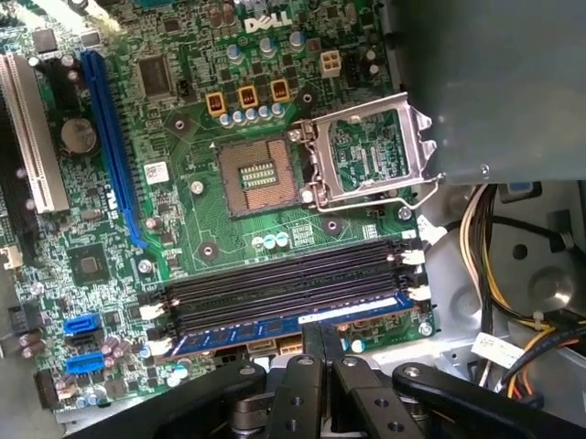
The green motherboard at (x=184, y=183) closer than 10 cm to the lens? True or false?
false
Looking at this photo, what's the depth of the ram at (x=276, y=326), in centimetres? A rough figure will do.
That's 19 cm.
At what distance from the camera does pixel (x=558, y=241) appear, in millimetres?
Maybe 225 mm.
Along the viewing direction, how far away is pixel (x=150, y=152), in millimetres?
About 210 mm.
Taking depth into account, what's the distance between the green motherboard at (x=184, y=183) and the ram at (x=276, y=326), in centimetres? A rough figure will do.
About 10 cm apart.
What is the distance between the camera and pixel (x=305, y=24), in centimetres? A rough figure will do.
Close to 20 cm.
